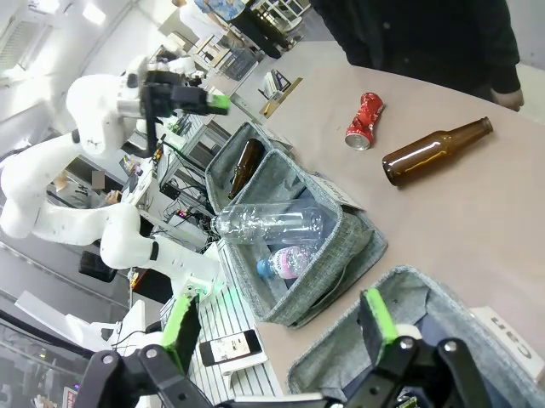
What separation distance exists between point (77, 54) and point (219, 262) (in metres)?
4.58

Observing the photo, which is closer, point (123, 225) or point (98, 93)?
point (98, 93)

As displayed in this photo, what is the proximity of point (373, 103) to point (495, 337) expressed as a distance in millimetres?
509

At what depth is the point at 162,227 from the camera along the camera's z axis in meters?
2.57

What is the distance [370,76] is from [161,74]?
0.50 meters

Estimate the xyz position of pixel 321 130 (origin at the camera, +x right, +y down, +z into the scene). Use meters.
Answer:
(0.121, -0.202, 0.742)

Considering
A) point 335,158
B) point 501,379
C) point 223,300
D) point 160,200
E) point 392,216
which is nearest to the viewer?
point 501,379

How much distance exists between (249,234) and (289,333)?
0.667 ft

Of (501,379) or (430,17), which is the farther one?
(430,17)

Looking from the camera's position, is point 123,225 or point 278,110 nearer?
point 123,225

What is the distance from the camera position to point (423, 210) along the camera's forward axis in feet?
1.42

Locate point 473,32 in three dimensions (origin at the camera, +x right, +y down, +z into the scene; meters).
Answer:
(0.430, -0.382, 0.474)

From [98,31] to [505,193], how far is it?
5292mm

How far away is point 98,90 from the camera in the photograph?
512mm

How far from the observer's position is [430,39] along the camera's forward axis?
0.55m

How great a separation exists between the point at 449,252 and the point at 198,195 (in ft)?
7.65

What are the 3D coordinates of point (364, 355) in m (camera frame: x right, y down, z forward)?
(0.125, 0.199, 0.377)

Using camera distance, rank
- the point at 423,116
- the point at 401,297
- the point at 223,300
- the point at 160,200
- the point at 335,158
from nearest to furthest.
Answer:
the point at 401,297, the point at 423,116, the point at 335,158, the point at 223,300, the point at 160,200

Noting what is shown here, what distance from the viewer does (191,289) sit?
3.182 feet

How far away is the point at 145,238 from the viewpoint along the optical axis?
0.90 metres

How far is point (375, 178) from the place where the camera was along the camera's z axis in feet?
1.76

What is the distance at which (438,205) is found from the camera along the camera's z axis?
414 mm

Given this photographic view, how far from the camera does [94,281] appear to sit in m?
3.82
